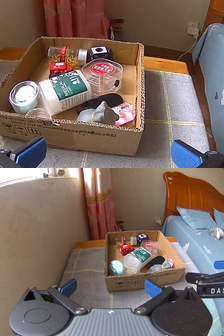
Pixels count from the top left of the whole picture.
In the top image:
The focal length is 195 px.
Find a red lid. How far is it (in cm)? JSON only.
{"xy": [101, 68], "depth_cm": 37.7}
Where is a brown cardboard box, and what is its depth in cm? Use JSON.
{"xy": [74, 138], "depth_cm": 28.0}
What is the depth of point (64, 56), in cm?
42.1
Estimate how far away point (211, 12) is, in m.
1.03
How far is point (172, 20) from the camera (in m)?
1.31
